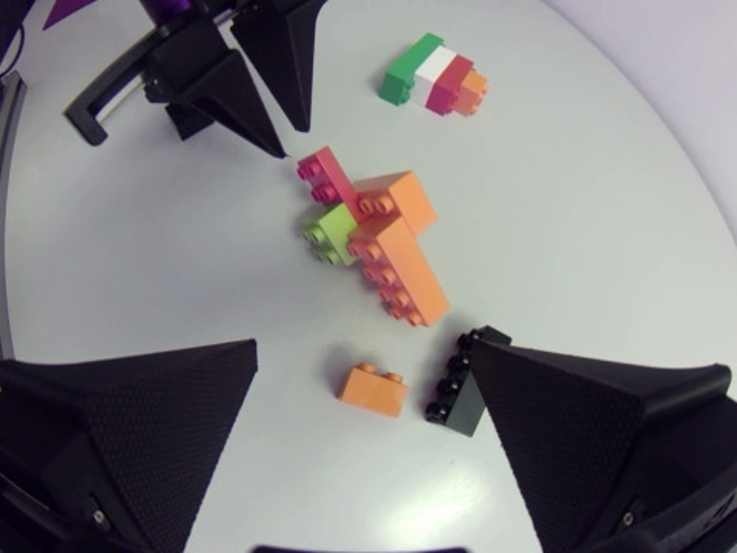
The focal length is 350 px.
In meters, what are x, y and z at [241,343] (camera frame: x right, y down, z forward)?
(-0.039, 0.021, 0.103)

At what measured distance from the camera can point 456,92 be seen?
0.258 meters

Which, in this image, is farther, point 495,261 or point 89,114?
point 495,261

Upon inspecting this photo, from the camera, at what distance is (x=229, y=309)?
20.4 cm

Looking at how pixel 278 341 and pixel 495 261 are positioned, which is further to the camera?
pixel 495 261

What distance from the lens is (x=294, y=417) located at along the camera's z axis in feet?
0.625

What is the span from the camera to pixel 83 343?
17.8 cm

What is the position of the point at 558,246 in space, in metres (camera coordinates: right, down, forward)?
(0.156, -0.023, 0.257)

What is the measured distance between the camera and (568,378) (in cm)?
6.2

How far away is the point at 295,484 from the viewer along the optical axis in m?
0.177

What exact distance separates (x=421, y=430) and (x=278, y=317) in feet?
0.366

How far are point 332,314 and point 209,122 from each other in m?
0.184

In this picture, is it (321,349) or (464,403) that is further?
(321,349)

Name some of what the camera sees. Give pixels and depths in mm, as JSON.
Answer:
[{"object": "small orange brick", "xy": [370, 389], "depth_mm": 172}, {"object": "black brick", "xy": [458, 381], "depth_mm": 184}]

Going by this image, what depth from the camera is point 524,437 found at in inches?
3.07

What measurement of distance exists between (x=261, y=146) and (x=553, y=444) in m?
0.175

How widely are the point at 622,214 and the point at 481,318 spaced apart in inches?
8.39

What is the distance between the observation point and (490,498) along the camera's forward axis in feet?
0.615
